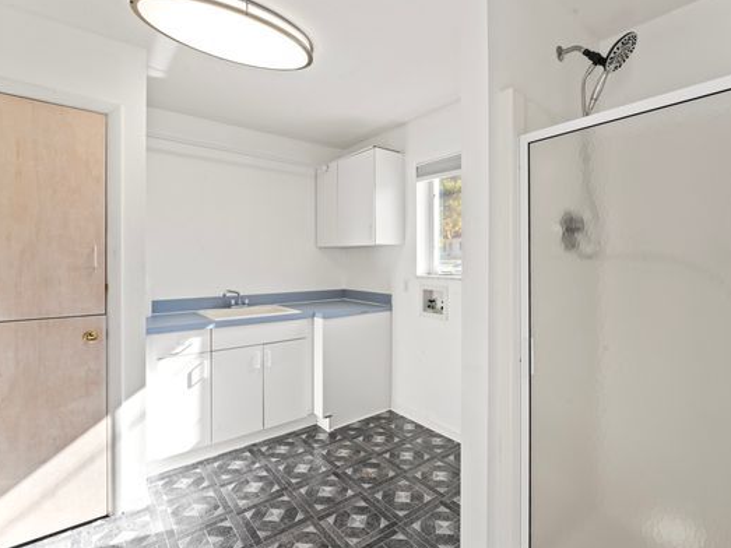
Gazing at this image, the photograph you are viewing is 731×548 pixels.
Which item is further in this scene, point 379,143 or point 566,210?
point 379,143

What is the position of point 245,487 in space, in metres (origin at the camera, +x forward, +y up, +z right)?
(2.16, -1.19, -0.66)

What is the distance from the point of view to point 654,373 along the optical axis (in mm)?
1017

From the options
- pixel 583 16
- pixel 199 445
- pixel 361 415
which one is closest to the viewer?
pixel 583 16

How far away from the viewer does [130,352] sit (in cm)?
197

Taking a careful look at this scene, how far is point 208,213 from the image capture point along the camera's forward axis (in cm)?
300

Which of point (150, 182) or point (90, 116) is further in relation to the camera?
point (150, 182)

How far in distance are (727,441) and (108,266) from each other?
2.46 m

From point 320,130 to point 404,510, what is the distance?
274 centimetres

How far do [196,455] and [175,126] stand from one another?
227 cm

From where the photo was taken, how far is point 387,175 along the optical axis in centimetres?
290

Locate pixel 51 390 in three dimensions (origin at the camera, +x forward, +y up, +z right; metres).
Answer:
(1.84, -0.53, -1.43)

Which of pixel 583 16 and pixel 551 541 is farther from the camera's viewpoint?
pixel 583 16

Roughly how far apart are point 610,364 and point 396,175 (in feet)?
7.13

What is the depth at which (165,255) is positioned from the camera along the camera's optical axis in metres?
2.83

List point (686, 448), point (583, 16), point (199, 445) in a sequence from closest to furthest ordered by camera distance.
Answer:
1. point (686, 448)
2. point (583, 16)
3. point (199, 445)

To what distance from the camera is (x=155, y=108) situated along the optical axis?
2.72 metres

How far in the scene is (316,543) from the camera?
170cm

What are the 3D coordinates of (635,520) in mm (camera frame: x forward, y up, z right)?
(1063, -740, 812)

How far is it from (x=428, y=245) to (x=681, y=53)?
5.91ft

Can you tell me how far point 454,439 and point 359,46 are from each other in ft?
8.25

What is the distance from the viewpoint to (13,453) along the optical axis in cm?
178

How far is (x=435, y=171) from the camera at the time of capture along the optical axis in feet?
9.00
